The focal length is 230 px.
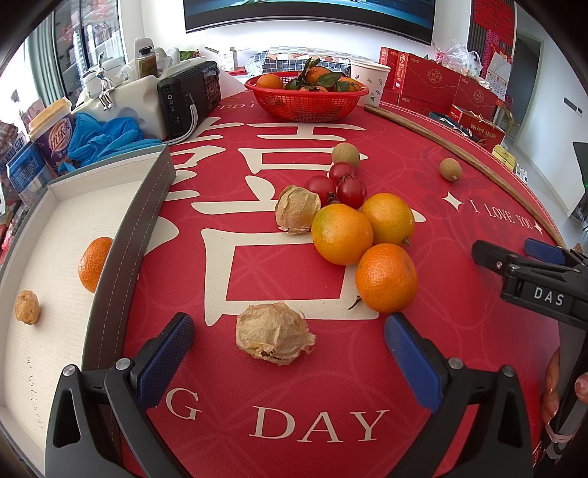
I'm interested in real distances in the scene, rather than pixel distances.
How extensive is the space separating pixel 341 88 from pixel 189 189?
217mm

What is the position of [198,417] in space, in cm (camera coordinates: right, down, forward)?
(-4.4, 8.2, 8.3)

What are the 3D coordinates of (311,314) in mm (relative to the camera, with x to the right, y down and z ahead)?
(12, 34, 117)

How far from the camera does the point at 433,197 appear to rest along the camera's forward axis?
17.6 cm

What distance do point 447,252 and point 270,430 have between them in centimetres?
16.4

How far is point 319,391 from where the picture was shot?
9.3 centimetres

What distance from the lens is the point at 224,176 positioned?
7.40 inches

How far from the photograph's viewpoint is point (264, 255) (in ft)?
0.456

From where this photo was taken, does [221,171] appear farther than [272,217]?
Yes

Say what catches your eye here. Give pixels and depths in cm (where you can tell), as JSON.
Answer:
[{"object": "tan husked berry", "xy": [27, 307]}, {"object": "small orange mandarin", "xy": [94, 263], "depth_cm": 9.5}, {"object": "papery tan husked fruit", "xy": [275, 333], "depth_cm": 8.7}, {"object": "red printed tablecloth", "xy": [294, 423], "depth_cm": 8.3}]

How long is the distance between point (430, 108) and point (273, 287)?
152.9 centimetres

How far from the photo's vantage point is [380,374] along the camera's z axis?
0.096 m

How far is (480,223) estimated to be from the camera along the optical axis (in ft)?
0.523

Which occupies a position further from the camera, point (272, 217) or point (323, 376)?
point (272, 217)

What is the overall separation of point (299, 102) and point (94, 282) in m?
0.257

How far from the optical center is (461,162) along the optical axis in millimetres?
227

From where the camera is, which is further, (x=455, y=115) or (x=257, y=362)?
(x=455, y=115)

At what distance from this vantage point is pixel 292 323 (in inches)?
3.66
